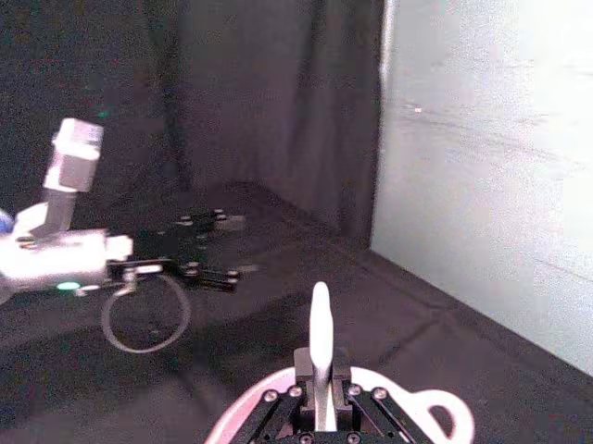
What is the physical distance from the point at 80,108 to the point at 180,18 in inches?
10.15

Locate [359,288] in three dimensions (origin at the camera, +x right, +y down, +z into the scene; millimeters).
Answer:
(91, 94, 525)

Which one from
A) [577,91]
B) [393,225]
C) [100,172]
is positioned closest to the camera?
[577,91]

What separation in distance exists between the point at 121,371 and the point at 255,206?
45.0 cm

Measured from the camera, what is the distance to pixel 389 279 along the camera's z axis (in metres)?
0.541

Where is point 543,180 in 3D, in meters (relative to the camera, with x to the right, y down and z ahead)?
(0.442, -0.075, 0.647)

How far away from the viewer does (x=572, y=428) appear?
1.101ft

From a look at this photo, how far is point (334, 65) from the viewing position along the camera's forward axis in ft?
2.715

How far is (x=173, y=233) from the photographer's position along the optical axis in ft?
1.342

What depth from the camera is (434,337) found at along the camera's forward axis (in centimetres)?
43.9

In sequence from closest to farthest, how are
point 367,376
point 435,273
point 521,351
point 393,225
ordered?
point 367,376, point 521,351, point 435,273, point 393,225

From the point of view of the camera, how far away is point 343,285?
1.748 ft

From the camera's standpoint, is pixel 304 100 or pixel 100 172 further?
pixel 304 100

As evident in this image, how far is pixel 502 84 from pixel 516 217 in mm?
252

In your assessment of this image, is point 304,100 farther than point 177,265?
Yes

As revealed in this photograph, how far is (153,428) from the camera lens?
1.098 ft

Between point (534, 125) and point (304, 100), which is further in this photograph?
point (304, 100)

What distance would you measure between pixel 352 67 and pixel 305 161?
24.4cm

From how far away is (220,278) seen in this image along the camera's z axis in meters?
0.383

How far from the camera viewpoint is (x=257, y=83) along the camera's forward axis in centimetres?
81.6

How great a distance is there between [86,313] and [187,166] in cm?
44.5

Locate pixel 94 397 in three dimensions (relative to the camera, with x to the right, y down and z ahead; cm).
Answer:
(-20.2, 17.6, 36.4)

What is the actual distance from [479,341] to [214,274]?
319 millimetres
